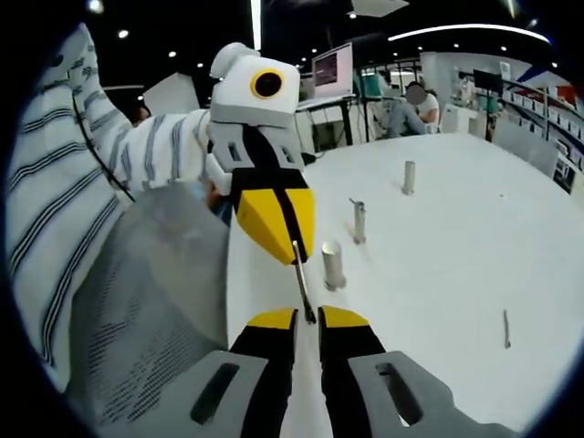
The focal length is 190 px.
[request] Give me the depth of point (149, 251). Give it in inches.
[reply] The depth is 7.5 inches.
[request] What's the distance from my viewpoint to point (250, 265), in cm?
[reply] Around 27.0 centimetres.
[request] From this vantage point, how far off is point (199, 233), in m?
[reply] Somewhere near 0.290 metres.
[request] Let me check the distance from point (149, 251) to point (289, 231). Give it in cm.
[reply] About 20.6 centimetres apart.
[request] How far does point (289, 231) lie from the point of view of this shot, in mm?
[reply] That's 116 millimetres.
